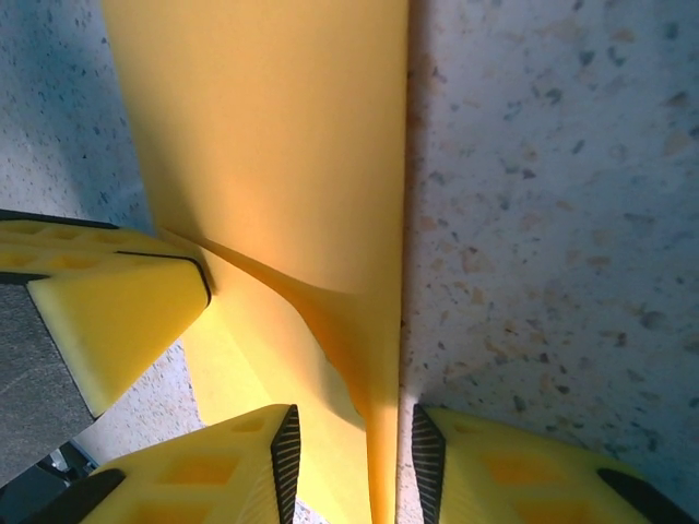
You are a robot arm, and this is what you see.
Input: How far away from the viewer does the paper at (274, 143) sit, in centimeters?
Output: 8.8 cm.
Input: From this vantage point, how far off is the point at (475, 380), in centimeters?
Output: 7.9 cm.
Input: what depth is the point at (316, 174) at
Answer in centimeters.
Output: 8.4 cm.
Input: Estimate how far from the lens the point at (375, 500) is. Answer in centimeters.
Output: 11.3 cm.
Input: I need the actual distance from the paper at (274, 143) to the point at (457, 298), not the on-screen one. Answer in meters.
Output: 0.048 m.
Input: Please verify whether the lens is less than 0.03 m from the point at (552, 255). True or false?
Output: False.
